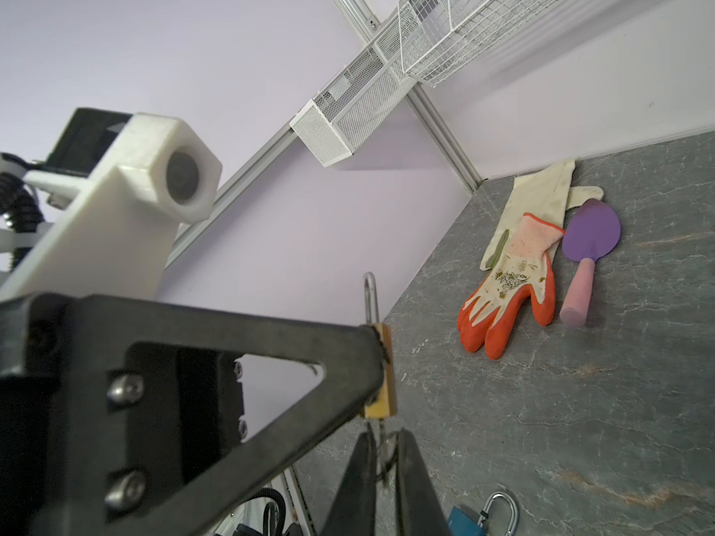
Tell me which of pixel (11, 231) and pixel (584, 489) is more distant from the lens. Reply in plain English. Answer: Of pixel (11, 231) and pixel (584, 489), the more distant from the viewpoint is pixel (584, 489).
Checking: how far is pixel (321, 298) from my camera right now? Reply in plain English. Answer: Along the camera's viewing axis, pixel (321, 298) is 69.6 cm out.
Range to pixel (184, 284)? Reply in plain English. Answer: From the look of it, pixel (184, 284) is 61.0 cm from the camera.
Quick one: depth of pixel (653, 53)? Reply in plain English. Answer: In this image, the depth of pixel (653, 53) is roughly 40.6 cm.
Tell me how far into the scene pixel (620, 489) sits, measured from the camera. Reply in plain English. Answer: From the lens, pixel (620, 489) is about 24.7 cm away.
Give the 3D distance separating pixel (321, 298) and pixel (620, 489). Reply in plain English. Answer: Pixel (620, 489) lies at a distance from pixel (321, 298) of about 54.4 cm.
